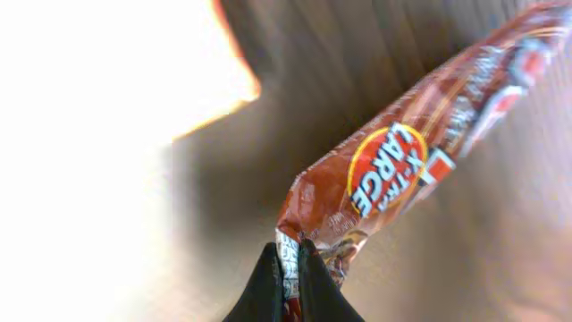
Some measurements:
Tell me how far it is between the spot at pixel (183, 132) and the spot at pixel (72, 211). Measure in cm. A rough figure will do.

4

Can you tell how far the spot at pixel (192, 223) is from the camera, in cm? A rough figure will do.

11

In three-dimensional space, how far apart are the spot at pixel (130, 256) and the spot at pixel (422, 225), in cm? A rough figure will do.

14

Could you figure out which of the spot at pixel (130, 256) and the spot at pixel (28, 66) is farther away?

spot at pixel (130, 256)

For this image, determine the depth of the spot at pixel (183, 132). Measure in cm. A rough figure will do.

10

Need to know if the spot at pixel (422, 225) is further from the camera than the spot at pixel (72, 211).

Yes.

What is the distance between the spot at pixel (28, 66) and the spot at pixel (192, 223), measured point to point, in cm? A rough figure will do.

7

